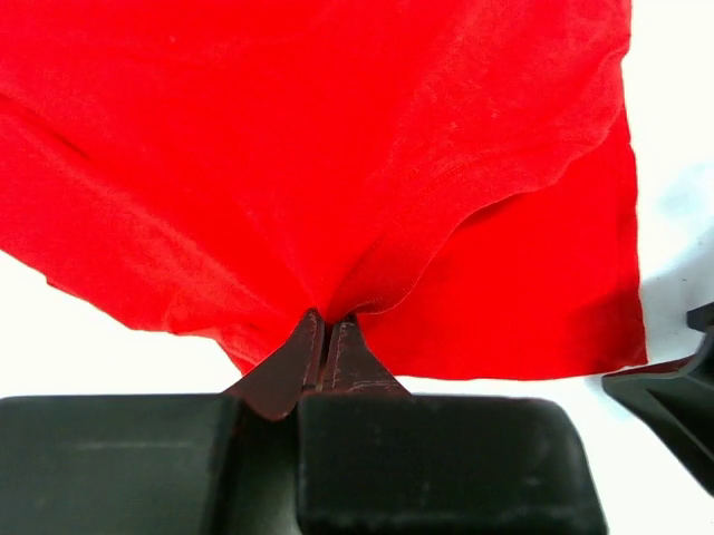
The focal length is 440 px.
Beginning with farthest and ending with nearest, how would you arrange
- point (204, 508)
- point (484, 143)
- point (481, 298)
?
point (481, 298)
point (484, 143)
point (204, 508)

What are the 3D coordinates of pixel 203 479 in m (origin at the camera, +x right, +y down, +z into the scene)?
(-0.012, 0.017, 0.035)

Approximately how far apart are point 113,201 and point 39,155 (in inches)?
2.07

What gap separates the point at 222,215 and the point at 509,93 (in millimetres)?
183

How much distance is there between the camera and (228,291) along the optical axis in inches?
10.33

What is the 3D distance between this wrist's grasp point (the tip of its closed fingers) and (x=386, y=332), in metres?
0.142

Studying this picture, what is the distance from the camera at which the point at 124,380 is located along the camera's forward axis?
0.292 meters

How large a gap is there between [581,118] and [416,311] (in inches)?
5.84

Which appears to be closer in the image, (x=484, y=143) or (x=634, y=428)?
(x=484, y=143)

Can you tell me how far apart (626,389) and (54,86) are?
1.212ft

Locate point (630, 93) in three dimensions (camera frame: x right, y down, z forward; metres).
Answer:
(0.170, -0.107, 0.260)

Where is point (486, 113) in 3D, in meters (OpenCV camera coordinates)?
(0.079, -0.091, 0.250)

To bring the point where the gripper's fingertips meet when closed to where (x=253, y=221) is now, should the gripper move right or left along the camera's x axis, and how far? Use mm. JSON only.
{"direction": "left", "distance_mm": 52}

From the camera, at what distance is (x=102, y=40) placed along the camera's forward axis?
25.4cm

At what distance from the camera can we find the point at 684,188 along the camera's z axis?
26.9 centimetres

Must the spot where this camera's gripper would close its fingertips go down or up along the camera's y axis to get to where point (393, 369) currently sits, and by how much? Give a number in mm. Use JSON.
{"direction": "down", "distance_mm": 48}

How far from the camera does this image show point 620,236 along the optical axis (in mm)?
274

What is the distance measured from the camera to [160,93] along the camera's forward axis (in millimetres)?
259

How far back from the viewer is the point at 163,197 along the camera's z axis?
261 millimetres

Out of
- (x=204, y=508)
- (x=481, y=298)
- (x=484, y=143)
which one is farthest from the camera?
(x=481, y=298)

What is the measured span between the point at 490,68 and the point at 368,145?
3.25 inches

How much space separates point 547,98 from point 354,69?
113mm

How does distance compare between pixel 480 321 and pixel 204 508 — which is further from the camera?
pixel 480 321

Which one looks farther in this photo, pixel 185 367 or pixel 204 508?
pixel 185 367

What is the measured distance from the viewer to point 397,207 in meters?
0.243

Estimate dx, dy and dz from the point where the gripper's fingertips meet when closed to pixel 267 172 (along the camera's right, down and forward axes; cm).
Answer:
(-4.3, -7.6, 11.3)

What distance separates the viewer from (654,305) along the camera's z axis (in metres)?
0.281
